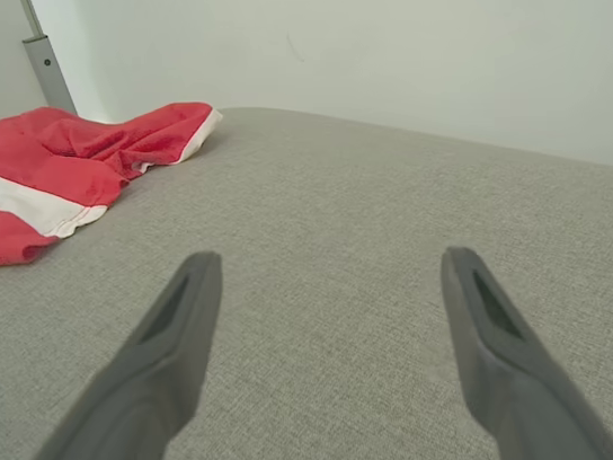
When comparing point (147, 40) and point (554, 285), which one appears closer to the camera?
point (554, 285)

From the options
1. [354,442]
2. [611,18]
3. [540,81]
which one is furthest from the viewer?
[540,81]

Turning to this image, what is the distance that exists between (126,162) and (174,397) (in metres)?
0.416

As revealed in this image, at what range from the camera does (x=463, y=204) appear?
0.344 meters

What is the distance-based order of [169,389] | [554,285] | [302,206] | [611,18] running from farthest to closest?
[611,18] > [302,206] > [554,285] > [169,389]

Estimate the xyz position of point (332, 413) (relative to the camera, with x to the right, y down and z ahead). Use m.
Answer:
(0.011, 0.074, 0.220)

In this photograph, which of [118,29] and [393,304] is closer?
[393,304]

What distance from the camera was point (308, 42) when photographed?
702 mm

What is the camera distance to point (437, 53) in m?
0.597

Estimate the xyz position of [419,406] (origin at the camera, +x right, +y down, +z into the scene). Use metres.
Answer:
(0.045, 0.070, 0.214)

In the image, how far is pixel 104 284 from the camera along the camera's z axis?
13.41 inches

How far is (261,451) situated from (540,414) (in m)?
0.161

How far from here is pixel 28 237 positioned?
393mm

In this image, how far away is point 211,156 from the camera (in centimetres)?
49.8

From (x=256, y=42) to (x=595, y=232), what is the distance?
1.881 ft

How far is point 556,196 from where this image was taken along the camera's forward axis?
13.37 inches

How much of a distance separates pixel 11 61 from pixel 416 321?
0.982m

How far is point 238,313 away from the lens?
28.7cm

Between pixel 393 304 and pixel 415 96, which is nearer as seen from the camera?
pixel 393 304

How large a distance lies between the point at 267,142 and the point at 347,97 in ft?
0.740

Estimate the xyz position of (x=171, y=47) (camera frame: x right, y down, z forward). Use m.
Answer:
(-0.203, -0.277, 0.873)

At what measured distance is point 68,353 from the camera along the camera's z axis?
29.2 centimetres

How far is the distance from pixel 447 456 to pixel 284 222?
201 mm
